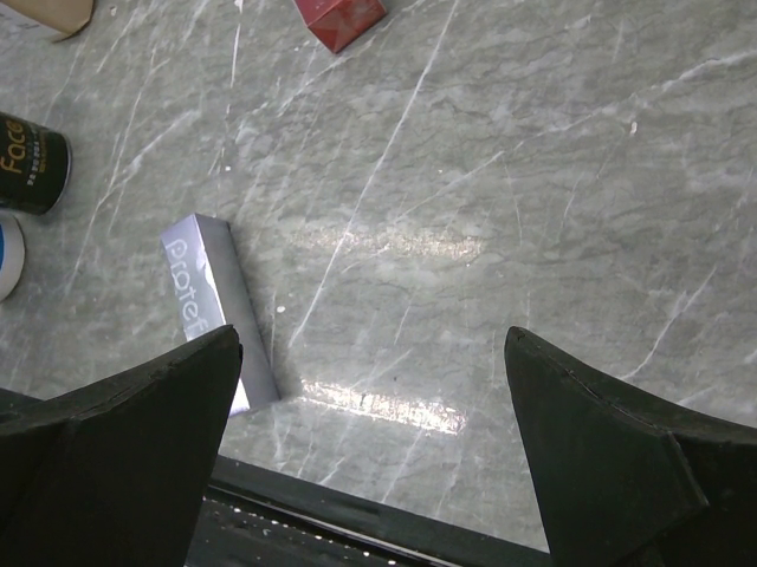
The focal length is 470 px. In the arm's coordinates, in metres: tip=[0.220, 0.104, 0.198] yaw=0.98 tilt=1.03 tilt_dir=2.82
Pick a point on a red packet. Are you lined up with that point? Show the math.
Red packet: at (337, 23)
Spot straight below the gripper: (493, 332)
Offset right in the image ≈ -0.107 m
Offset up in the image ≈ 0.237 m
Image right, in the arm's axes = (cos(yaw), sin(yaw)) = (cos(0.98), sin(0.98)) = (0.557, 0.830)
Image up, in the arm's axes = (-sin(yaw), cos(yaw)) = (-0.830, 0.557)
Move = offset right * image right + offset up * image up = -0.107 * (0.557, 0.830) + 0.237 * (-0.830, 0.557) = (-0.256, 0.043) m
Target = tip + move = (0.220, 0.104) + (-0.256, 0.043) = (-0.036, 0.147) m
Length of the move = sqrt((-0.256)^2 + 0.043^2) = 0.260 m
Lined up (within 0.02 m)? 0.260 >= 0.02, so no
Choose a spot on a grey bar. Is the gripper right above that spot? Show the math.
Grey bar: at (206, 272)
Spot straight below the gripper: (493, 332)
Offset right in the image ≈ -0.221 m
Offset up in the image ≈ 0.047 m
Image right, in the arm's axes = (cos(yaw), sin(yaw)) = (cos(0.98), sin(0.98)) = (0.557, 0.830)
Image up, in the arm's axes = (-sin(yaw), cos(yaw)) = (-0.830, 0.557)
Move = offset right * image right + offset up * image up = -0.221 * (0.557, 0.830) + 0.047 * (-0.830, 0.557) = (-0.162, -0.157) m
Target = tip + move = (0.220, 0.104) + (-0.162, -0.157) = (0.058, -0.053) m
Length of the move = sqrt((-0.162)^2 + (-0.157)^2) = 0.226 m
Lined up (within 0.02 m)? 0.226 >= 0.02, so no
